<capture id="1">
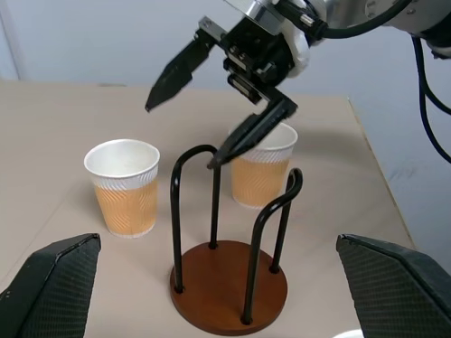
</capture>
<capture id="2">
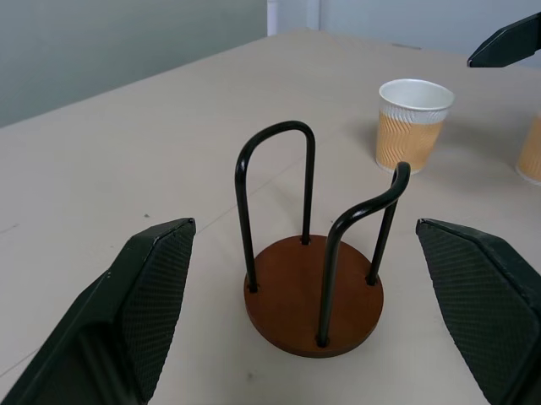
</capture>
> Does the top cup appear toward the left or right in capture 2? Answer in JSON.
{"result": "right"}
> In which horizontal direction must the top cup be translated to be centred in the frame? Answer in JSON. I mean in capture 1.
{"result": "right"}
